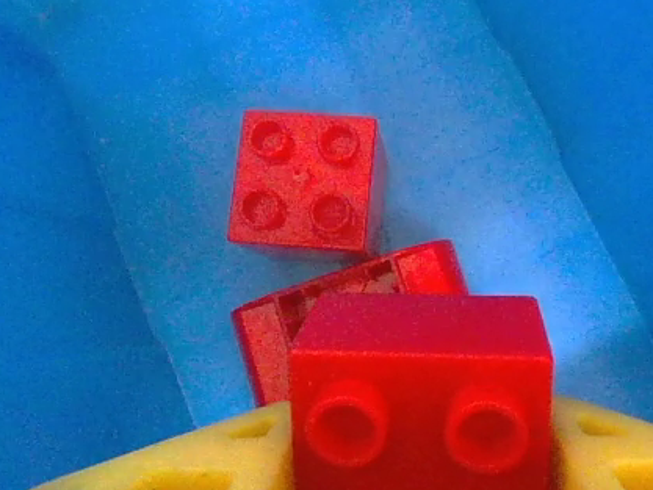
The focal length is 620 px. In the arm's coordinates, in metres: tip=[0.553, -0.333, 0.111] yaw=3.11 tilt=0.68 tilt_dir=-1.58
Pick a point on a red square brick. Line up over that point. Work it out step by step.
Red square brick: at (422, 373)
Spot straight below the gripper: (421, 432)
Error right in the picture ≈ 0.001 m
Error up in the picture ≈ 0.010 m
Picture right, in the arm's axes = (cos(yaw), sin(yaw)) = (cos(3.11), sin(3.11)) = (-1.000, 0.032)
Picture up, in the arm's axes = (-sin(yaw), cos(yaw)) = (-0.032, -1.000)
Move = error right × picture right + error up × picture up = 0.001 × (-1.000, 0.032) + 0.010 × (-0.032, -1.000) = (-0.001, -0.010) m
Target = tip + move = (0.553, -0.333) + (-0.001, -0.010) = (0.552, -0.343) m
Length of the move = √((-0.001)² + (-0.010)²) = 0.010 m
Lined up to begin with (within 0.02 m)? 0.010 < 0.02, so yes
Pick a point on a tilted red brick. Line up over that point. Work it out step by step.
Tilted red brick: at (265, 338)
Spot straight below the gripper: (421, 432)
Error right in the picture ≈ -0.038 m
Error up in the picture ≈ 0.015 m
Picture right, in the arm's axes = (cos(yaw), sin(yaw)) = (cos(3.11), sin(3.11)) = (-1.000, 0.032)
Picture up, in the arm's axes = (-sin(yaw), cos(yaw)) = (-0.032, -1.000)
Move = error right × picture right + error up × picture up = -0.038 × (-1.000, 0.032) + 0.015 × (-0.032, -1.000) = (0.038, -0.016) m
Target = tip + move = (0.553, -0.333) + (0.038, -0.016) = (0.591, -0.349) m
Length of the move = √(0.038² + (-0.016)²) = 0.041 m
Lined up to begin with (within 0.02 m)? 0.041 ≥ 0.02, so no
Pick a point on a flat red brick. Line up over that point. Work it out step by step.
Flat red brick: at (303, 180)
Spot straight below the gripper: (421, 432)
Error right in the picture ≈ -0.028 m
Error up in the picture ≈ 0.050 m
Picture right, in the arm's axes = (cos(yaw), sin(yaw)) = (cos(3.11), sin(3.11)) = (-1.000, 0.032)
Picture up, in the arm's axes = (-sin(yaw), cos(yaw)) = (-0.032, -1.000)
Move = error right × picture right + error up × picture up = -0.028 × (-1.000, 0.032) + 0.050 × (-0.032, -1.000) = (0.026, -0.051) m
Target = tip + move = (0.553, -0.333) + (0.026, -0.051) = (0.579, -0.384) m
Length of the move = √(0.026² + (-0.051)²) = 0.057 m
Lined up to begin with (within 0.02 m)? 0.057 ≥ 0.02, so no
